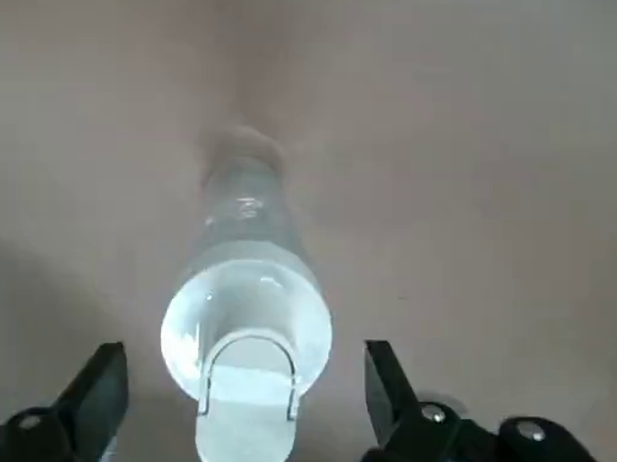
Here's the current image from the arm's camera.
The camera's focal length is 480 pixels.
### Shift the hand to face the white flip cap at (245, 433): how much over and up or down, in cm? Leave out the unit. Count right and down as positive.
[+0.0, +1.4]

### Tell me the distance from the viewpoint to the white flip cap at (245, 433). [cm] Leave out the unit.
13.4

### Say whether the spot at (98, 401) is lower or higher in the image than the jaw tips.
lower

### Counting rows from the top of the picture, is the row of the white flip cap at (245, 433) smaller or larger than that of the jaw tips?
larger

